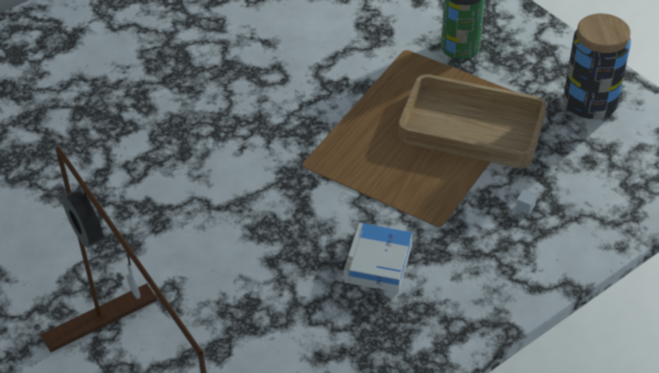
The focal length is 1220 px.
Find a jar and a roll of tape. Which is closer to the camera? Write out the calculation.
Jar: pixel (597, 65), depth: about 183.7 cm
Roll of tape: pixel (82, 218), depth: about 138.5 cm
Compare the depths: 138.5 < 183.7
Closer: roll of tape
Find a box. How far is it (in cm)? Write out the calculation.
Position in the image: (378, 257)
Endpoints: (350, 251), (406, 262)
Span in pixels = sqrt((406 - 350)^2 + (262 - 251)^2) = 57 px
Physical span: about 8.0 cm
Depth = focal length * physical span / span in pixels = 1220 * 8.0 / 57 = 171.2 cm
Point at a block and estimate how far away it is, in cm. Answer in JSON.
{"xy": [526, 202], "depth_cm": 177.4}
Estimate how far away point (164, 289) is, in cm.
170.0
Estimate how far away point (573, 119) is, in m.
1.92
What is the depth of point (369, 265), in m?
1.69
